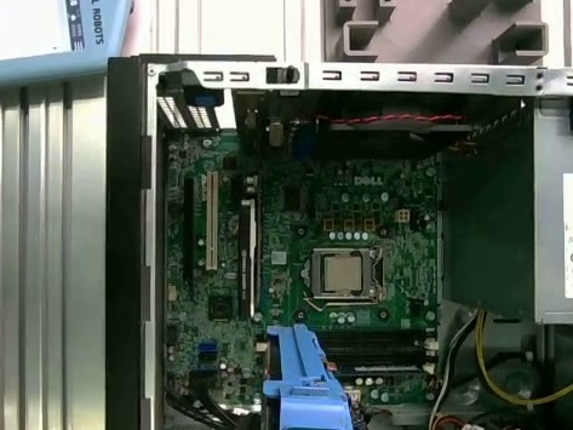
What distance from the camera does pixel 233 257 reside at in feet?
1.389

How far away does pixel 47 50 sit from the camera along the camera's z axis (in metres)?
0.412

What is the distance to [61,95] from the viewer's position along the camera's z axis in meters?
0.444

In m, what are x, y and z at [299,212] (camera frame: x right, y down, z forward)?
(0.012, -0.002, 0.432)

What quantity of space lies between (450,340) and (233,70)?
1.029 feet

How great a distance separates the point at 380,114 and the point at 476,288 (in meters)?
0.171

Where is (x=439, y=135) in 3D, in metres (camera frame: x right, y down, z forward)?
(0.098, -0.051, 0.315)

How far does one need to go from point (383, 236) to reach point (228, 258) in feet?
0.462

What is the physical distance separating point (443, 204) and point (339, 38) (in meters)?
0.178

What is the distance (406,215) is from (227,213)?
15.9 centimetres

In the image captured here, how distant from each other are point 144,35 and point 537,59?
35.8 cm

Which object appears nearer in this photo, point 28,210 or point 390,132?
point 390,132

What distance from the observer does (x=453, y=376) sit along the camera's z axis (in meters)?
0.439

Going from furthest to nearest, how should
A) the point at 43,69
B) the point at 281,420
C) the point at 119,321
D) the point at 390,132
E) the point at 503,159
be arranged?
1. the point at 43,69
2. the point at 503,159
3. the point at 390,132
4. the point at 119,321
5. the point at 281,420

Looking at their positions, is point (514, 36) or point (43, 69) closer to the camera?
point (43, 69)

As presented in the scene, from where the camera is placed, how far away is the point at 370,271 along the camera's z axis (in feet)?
1.399

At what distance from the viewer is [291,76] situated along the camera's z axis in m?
0.281

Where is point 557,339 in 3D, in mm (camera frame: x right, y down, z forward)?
(246, 113, 430)

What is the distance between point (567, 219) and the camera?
0.301 meters

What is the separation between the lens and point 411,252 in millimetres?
437

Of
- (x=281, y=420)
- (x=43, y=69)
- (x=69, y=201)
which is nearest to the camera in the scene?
(x=281, y=420)

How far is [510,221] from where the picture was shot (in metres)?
0.328
